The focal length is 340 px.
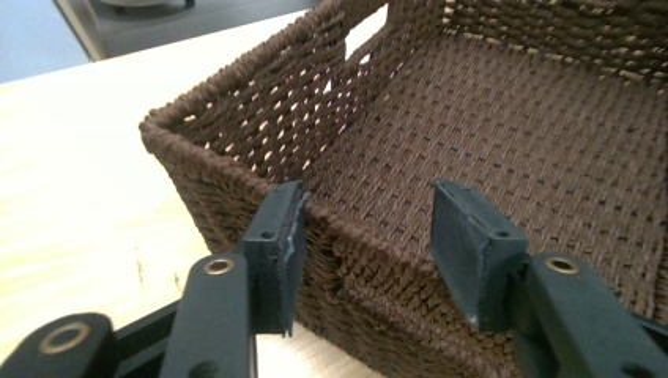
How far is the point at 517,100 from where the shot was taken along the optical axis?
0.328 metres

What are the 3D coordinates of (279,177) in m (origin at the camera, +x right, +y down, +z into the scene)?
(-0.039, -0.008, 0.242)

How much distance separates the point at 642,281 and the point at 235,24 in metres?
1.762

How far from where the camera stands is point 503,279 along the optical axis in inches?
2.84

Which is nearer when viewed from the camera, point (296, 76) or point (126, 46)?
point (296, 76)

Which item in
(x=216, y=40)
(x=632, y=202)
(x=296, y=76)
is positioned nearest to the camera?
(x=296, y=76)

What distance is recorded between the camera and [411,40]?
354 millimetres

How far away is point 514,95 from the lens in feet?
1.091

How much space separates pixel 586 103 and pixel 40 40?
1554 millimetres

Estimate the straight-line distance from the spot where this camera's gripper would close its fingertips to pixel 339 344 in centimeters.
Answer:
11.1

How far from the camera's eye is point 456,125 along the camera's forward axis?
0.307 metres

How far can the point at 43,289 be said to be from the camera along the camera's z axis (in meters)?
0.217

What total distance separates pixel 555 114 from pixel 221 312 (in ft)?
1.170

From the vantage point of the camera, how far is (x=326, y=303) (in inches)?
6.40

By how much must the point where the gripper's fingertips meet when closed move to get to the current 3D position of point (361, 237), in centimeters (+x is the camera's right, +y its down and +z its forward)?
(-0.2, 0.6, -1.6)

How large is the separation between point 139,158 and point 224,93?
15.3 centimetres

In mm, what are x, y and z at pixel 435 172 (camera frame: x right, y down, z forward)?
(80, -13, 273)

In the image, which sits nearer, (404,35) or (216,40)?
(404,35)

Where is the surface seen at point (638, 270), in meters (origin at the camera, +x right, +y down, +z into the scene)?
(0.194, 0.052, 0.216)

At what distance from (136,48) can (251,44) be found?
4.512ft

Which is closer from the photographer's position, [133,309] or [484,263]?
[484,263]

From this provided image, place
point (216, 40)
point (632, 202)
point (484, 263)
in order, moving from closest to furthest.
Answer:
point (484, 263) < point (632, 202) < point (216, 40)

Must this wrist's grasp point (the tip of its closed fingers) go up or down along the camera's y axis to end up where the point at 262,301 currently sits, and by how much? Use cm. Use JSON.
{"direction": "down", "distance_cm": 1.7}

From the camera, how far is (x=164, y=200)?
0.859 feet

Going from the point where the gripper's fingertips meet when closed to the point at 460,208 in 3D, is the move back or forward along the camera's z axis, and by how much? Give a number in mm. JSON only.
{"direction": "back", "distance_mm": 30}

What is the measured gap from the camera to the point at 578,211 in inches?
9.76

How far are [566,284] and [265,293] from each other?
58 millimetres
